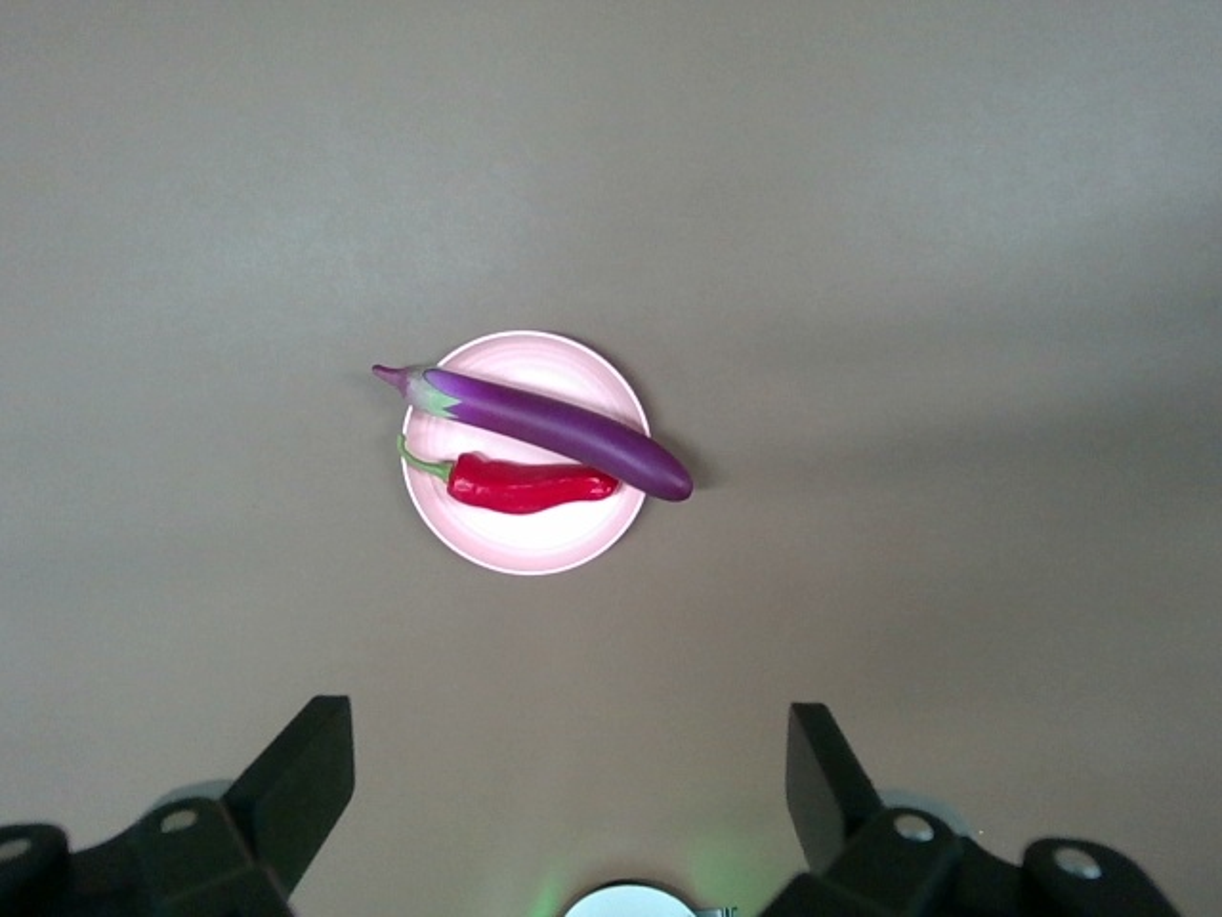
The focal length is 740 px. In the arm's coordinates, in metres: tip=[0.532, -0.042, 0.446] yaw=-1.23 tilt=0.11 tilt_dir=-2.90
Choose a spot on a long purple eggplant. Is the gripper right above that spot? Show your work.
Long purple eggplant: at (596, 440)
Going straight down, the gripper lands at: (609, 446)
Error right in the picture ≈ -0.010 m
Error up in the picture ≈ 0.005 m
Picture right, in the arm's axes = (cos(yaw), sin(yaw)) = (cos(-1.23), sin(-1.23)) = (0.334, -0.942)
Picture up, in the arm's axes = (-sin(yaw), cos(yaw)) = (0.942, 0.334)
Move = error right · picture right + error up · picture up = -0.010 · (0.334, -0.942) + 0.005 · (0.942, 0.334) = (0.001, 0.011) m
Goal = tip + move = (0.532, -0.042) + (0.001, 0.011) = (0.533, -0.031) m
Distance to move = √(0.001² + 0.011²) = 0.011 m
Lined up (within 0.02 m)? 0.011 < 0.02, so yes
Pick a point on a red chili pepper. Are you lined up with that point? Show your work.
Red chili pepper: at (482, 482)
Going straight down, the gripper lands at: (609, 446)
Error right in the picture ≈ -0.100 m
Error up in the picture ≈ -0.031 m
Picture right, in the arm's axes = (cos(yaw), sin(yaw)) = (cos(-1.23), sin(-1.23)) = (0.334, -0.942)
Picture up, in the arm's axes = (-sin(yaw), cos(yaw)) = (0.942, 0.334)
Move = error right · picture right + error up · picture up = -0.100 · (0.334, -0.942) + (-0.031) · (0.942, 0.334) = (-0.063, 0.084) m
Goal = tip + move = (0.532, -0.042) + (-0.063, 0.084) = (0.469, 0.042) m
Distance to move = √((-0.063)² + 0.084²) = 0.105 m
Lined up (within 0.02 m)? 0.105 ≥ 0.02, so no
